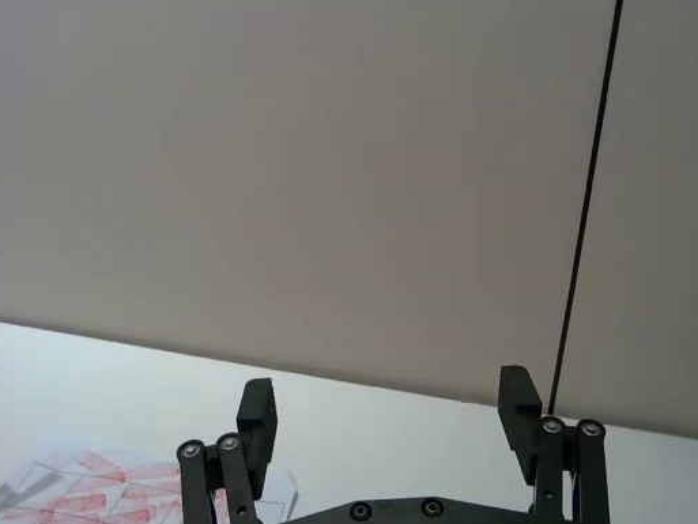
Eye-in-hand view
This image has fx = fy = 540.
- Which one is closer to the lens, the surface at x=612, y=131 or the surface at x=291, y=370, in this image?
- The surface at x=612, y=131
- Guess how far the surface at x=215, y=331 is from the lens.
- 52 centimeters
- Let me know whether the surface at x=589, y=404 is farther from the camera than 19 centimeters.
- Yes
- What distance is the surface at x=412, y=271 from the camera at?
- 42 centimeters
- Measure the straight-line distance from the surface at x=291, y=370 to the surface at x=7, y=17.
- 39 centimeters
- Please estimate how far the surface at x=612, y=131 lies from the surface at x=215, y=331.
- 38 centimeters
